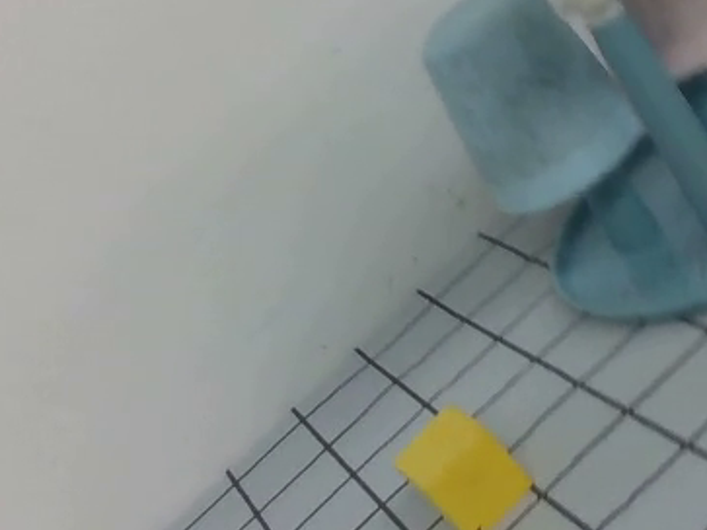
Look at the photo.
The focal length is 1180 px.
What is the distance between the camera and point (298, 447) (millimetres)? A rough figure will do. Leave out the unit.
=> 636
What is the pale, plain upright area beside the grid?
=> It looks like a white wall.
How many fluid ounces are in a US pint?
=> There are 16 US fluid ounces in a US pint.
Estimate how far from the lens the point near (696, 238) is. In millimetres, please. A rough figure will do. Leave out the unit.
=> 538
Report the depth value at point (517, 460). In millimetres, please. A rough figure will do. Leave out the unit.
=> 494
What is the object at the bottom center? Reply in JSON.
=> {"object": "yellow block"}
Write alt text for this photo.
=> A yellow block lies on a white surface with a dark grid, with blue-grey gripper parts at the upper right.
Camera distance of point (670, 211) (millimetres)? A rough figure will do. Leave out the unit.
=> 572
